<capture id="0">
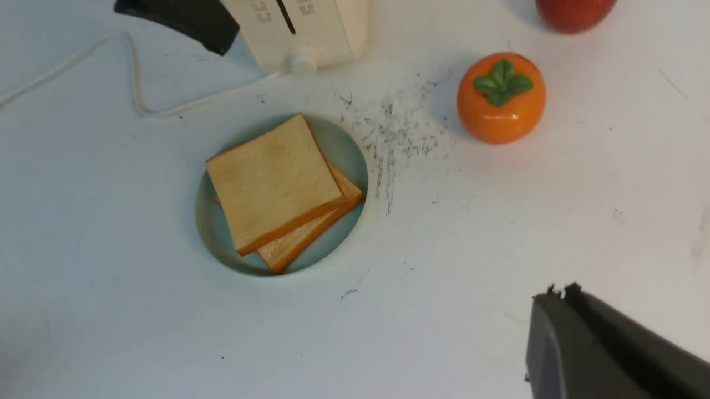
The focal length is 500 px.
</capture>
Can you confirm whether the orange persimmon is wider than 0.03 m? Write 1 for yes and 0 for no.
1
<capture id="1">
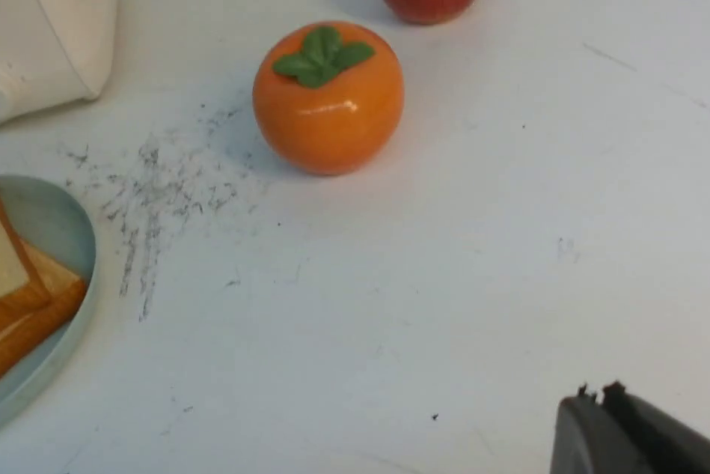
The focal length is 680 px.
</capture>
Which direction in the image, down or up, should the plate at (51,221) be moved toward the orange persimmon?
Up
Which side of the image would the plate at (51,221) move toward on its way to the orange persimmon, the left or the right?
Right
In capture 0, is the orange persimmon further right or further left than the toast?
Right
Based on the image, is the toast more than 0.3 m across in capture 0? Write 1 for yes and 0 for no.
0
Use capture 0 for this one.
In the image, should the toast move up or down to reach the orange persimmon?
Up
